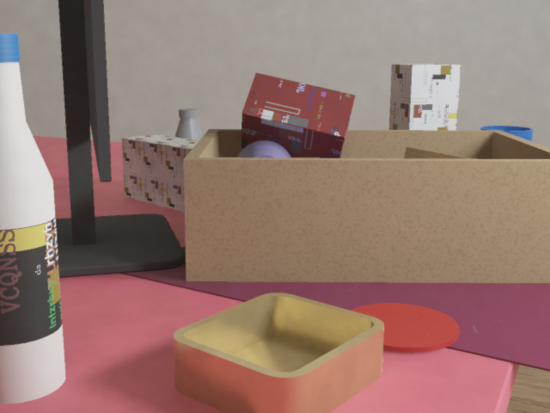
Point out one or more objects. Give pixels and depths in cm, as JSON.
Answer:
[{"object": "tray", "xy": [278, 347], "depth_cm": 52.9}, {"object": "box", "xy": [296, 117], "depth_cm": 81.5}]

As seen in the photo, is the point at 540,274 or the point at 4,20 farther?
the point at 4,20

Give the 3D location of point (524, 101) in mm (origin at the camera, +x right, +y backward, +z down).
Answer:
(1418, -3968, -598)

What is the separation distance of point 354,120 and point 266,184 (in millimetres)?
3358

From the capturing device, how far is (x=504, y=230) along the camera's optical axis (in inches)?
26.40

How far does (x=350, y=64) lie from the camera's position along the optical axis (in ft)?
12.751

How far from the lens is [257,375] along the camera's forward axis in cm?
41.5

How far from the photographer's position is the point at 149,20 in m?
3.794

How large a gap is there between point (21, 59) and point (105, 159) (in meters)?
3.645

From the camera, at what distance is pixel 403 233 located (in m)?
0.671

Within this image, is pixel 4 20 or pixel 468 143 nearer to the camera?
pixel 468 143

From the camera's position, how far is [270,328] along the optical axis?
0.546 metres

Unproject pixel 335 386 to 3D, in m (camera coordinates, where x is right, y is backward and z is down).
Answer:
(0.038, -0.440, 0.113)

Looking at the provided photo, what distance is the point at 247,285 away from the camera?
672mm

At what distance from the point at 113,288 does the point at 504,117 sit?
3.673 meters

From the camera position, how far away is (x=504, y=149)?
853 mm

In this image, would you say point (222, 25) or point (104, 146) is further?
point (222, 25)

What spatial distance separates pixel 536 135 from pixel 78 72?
3711 mm
